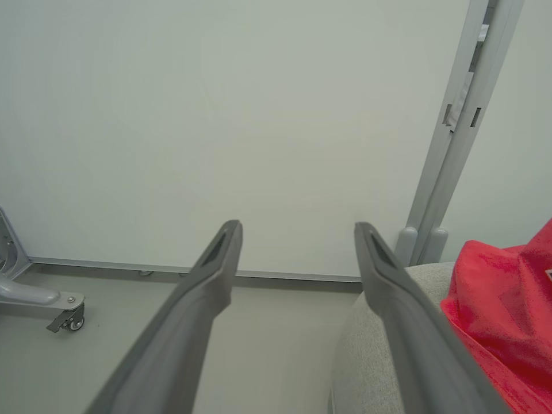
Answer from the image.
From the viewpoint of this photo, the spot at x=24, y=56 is 499 millimetres away.
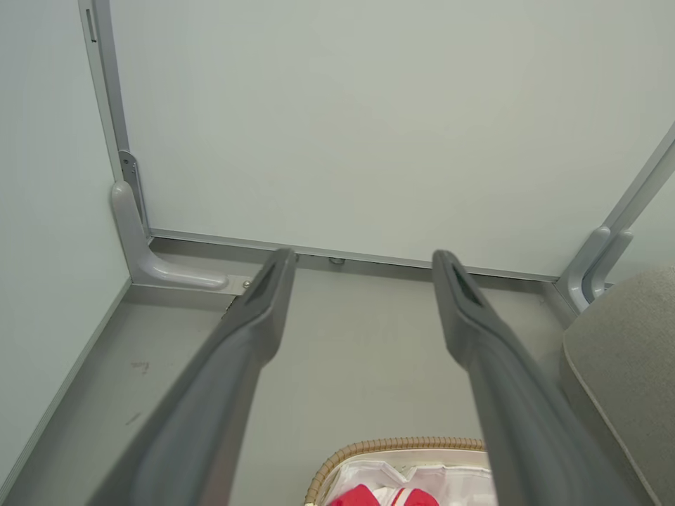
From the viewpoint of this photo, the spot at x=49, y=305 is 390 millimetres away.
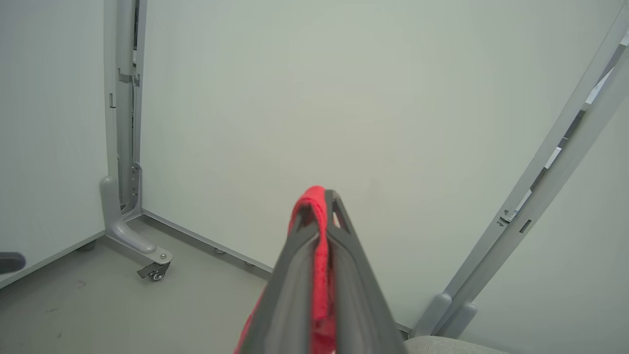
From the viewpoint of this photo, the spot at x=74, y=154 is 524 millimetres away.
